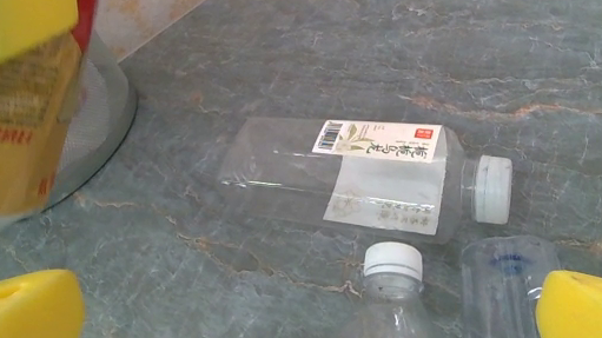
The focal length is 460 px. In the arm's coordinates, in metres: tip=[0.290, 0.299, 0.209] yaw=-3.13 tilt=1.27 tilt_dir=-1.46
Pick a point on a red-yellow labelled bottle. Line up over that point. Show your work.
Red-yellow labelled bottle: at (0, 124)
Going straight down, the gripper lands: below the image
Error right in the image: about -0.102 m
Error up in the image: about 0.066 m
Image right, in the arm's axes = (cos(yaw), sin(yaw)) = (cos(-3.13), sin(-3.13)) = (-1.000, -0.012)
Image up, in the arm's axes = (-sin(yaw), cos(yaw)) = (0.012, -1.000)
Move = error right * image right + error up * image up = -0.102 * (-1.000, -0.012) + 0.066 * (0.012, -1.000) = (0.103, -0.065) m
Target = tip + move = (0.290, 0.299) + (0.103, -0.065) = (0.393, 0.234) m
Length of the move = sqrt(0.103^2 + (-0.065)^2) = 0.122 m
Lined up already (within 0.02 m)? 0.122 >= 0.02, so no
